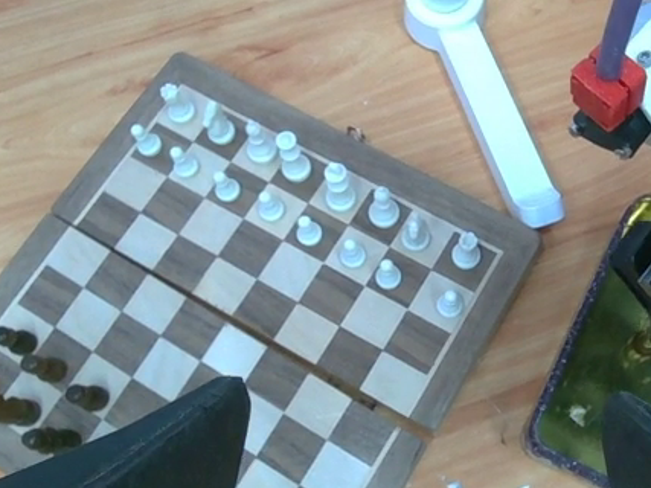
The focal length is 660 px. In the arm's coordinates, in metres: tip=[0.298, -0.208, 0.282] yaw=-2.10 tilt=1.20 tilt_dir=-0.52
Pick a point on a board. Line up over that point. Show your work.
Board: pixel (224, 288)
Where the gripper would land: (433, 487)
Gap right in the image: about -0.131 m
Gap up in the image: about 0.116 m
Image right, in the arm's axes = (cos(yaw), sin(yaw)) = (cos(-2.10), sin(-2.10)) = (-0.505, -0.863)
Image up, in the arm's axes = (-sin(yaw), cos(yaw)) = (0.863, -0.505)
Move = gap right * image right + gap up * image up = -0.131 * (-0.505, -0.863) + 0.116 * (0.863, -0.505) = (0.166, 0.054) m
New position = tip + move = (0.298, -0.208) + (0.166, 0.054) = (0.464, -0.154) m
Length of the move = sqrt(0.166^2 + 0.054^2) = 0.175 m
Lined up before moving (within 0.02 m)? 0.175 >= 0.02, so no
